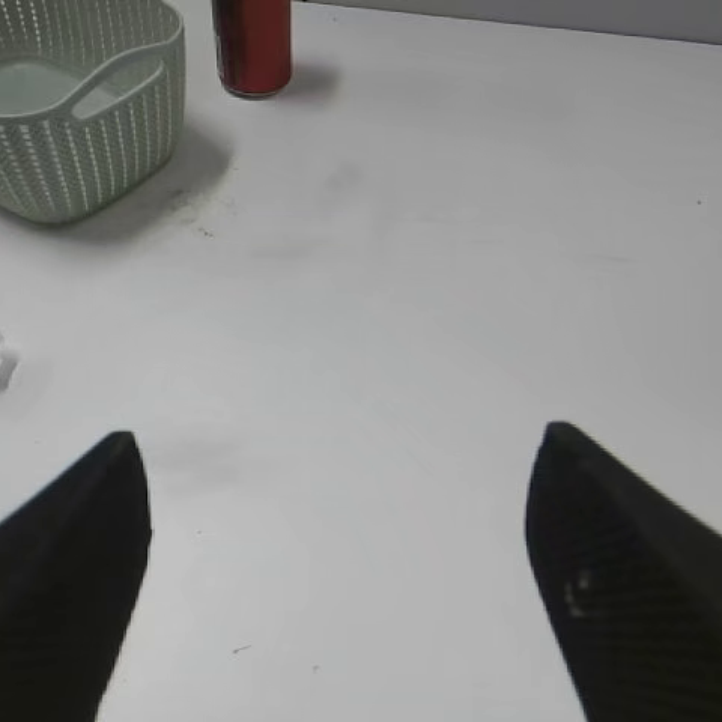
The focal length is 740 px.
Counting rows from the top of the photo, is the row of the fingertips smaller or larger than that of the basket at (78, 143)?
Larger.

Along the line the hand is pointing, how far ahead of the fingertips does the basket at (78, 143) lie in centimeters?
Approximately 30 cm.

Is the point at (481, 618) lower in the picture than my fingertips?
Yep.

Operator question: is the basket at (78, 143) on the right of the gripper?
Nope

